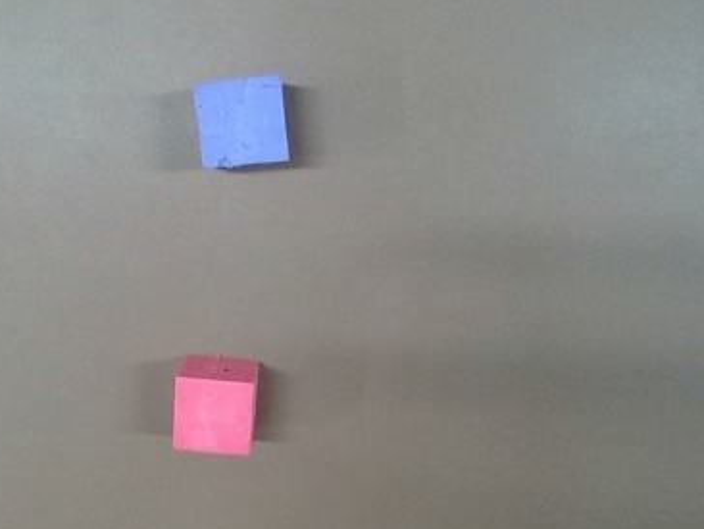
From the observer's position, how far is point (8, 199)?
1.874ft

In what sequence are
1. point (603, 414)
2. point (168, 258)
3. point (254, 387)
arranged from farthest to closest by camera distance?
1. point (603, 414)
2. point (168, 258)
3. point (254, 387)

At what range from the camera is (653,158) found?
60.4cm

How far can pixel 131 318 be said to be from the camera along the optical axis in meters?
0.59

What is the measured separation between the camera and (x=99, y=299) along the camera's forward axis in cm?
58.9

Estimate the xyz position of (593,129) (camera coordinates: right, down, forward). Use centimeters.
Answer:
(17.9, -10.0, 59.8)

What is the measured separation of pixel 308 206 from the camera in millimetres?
590

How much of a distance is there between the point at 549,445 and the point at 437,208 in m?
0.22

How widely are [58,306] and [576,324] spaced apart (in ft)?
1.37

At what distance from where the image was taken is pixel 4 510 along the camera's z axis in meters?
0.61

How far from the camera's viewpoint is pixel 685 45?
59.3 cm

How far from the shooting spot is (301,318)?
603mm

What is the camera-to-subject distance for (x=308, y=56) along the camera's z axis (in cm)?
57.4

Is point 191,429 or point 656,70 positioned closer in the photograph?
point 191,429

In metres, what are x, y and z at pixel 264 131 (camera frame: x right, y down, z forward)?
(-0.062, -0.092, 0.524)

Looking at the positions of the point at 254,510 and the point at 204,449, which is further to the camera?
the point at 254,510

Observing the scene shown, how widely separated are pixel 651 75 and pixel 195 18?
342mm

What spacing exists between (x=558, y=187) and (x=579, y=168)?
0.82 inches

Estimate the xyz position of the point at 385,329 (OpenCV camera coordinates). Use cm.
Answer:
(2.5, 5.3, 61.0)

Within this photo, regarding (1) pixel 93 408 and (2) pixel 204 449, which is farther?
(1) pixel 93 408

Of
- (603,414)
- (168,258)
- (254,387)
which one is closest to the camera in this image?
(254,387)

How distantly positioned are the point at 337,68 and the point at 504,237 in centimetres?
18.4

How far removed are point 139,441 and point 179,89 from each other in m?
0.29
